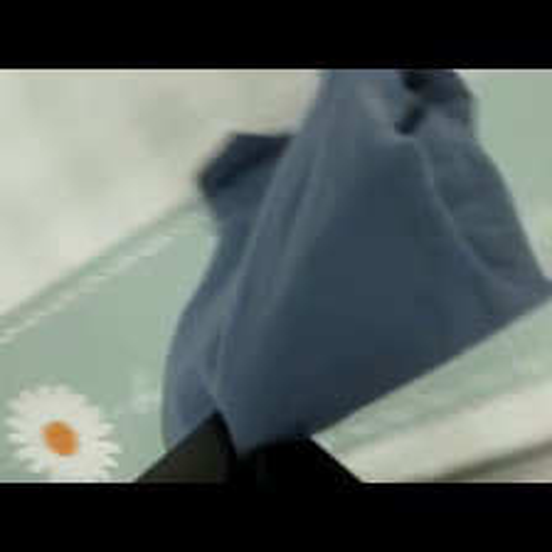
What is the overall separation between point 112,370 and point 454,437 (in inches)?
12.59

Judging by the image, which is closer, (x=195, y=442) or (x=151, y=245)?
(x=195, y=442)

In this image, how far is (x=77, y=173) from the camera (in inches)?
19.42

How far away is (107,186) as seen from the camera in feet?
1.609

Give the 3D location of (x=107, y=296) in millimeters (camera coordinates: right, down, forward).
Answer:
(-122, -9, 521)

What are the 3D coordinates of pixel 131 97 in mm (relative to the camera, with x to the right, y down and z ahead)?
(-87, -170, 459)

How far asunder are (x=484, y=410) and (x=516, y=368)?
0.046 m

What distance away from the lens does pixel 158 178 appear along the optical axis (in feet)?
1.558

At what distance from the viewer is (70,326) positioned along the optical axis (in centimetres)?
54.1

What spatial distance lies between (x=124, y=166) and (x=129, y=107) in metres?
0.048

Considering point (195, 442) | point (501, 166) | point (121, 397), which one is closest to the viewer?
point (195, 442)

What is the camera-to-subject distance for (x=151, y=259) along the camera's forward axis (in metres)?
0.500

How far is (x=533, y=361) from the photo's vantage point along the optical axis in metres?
0.452

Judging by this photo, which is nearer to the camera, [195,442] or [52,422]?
[195,442]

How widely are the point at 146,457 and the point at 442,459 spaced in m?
0.285

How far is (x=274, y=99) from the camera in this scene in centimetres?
43.1

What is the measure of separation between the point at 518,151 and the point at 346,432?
270 mm

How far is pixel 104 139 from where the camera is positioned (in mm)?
476

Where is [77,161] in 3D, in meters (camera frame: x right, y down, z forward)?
(-0.140, -0.126, 0.489)

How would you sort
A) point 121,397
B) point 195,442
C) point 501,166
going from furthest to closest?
point 121,397 → point 501,166 → point 195,442

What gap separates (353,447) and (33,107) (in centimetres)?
40.9

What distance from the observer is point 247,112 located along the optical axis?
1.442 ft

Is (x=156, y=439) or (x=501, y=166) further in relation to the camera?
(x=156, y=439)
